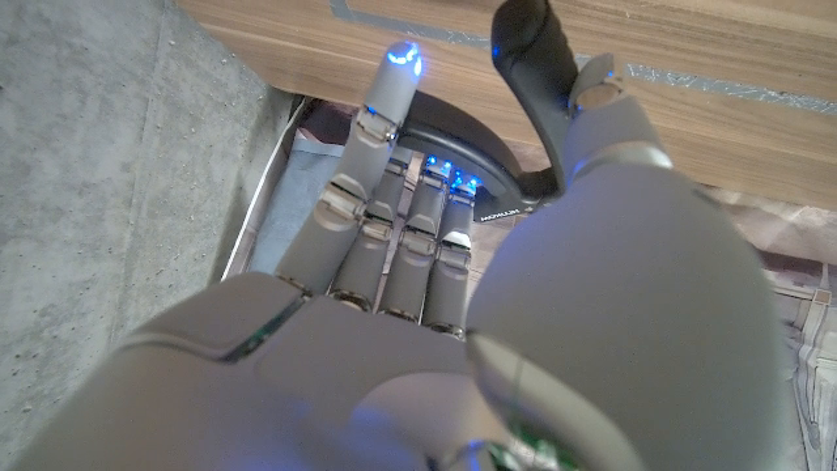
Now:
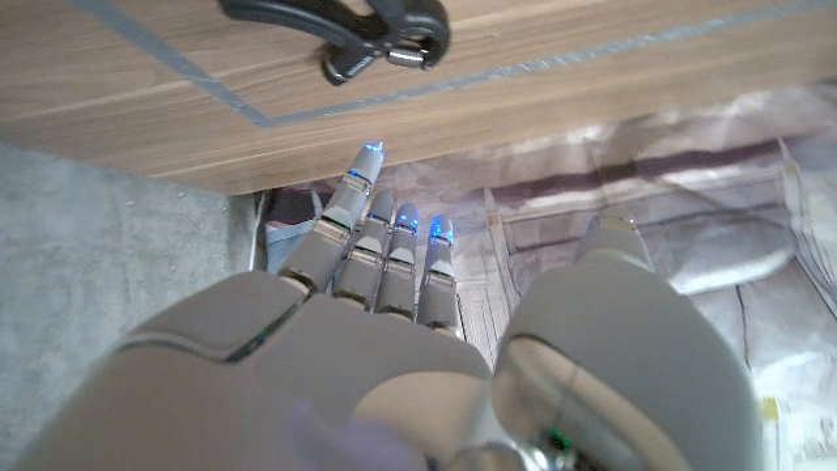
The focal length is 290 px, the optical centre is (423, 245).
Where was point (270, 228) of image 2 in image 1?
[300, 135]
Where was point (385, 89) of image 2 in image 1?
[480, 29]
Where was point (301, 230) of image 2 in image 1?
[329, 152]
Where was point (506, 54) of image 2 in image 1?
[623, 44]
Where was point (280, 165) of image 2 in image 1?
[334, 73]
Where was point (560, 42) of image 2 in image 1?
[683, 56]
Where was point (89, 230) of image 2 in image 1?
[123, 48]
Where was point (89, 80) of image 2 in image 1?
out of view
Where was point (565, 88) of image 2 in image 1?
[654, 115]
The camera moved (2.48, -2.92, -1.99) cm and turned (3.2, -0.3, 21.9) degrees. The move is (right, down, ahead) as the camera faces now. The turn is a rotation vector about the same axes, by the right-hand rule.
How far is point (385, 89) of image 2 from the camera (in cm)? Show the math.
Match in image 1: (480, 29)
Lens distortion: small, but non-square pixels can throw off triangulation
Depth by eye ≈ 30.4 cm
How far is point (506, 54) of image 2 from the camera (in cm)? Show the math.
Match in image 1: (623, 44)
Lens distortion: small, but non-square pixels can throw off triangulation
Depth by eye ≈ 28.0 cm
